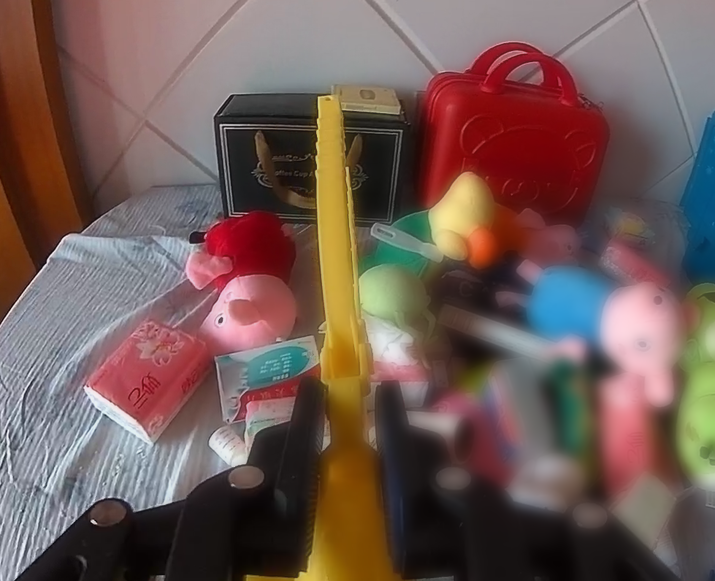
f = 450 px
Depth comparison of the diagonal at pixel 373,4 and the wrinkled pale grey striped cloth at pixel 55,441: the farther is the diagonal.
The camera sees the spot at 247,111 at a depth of 59.9 cm.
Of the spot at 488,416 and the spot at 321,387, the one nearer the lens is the spot at 321,387.
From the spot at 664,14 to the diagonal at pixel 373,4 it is 58.3 cm.
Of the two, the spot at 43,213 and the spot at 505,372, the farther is the spot at 43,213.
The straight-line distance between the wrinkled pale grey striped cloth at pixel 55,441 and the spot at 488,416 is 45.4 cm.
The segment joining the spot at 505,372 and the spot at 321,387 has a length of 28.9 cm.
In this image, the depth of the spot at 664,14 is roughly 60.0 cm.
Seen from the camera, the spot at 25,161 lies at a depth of 59.6 cm.
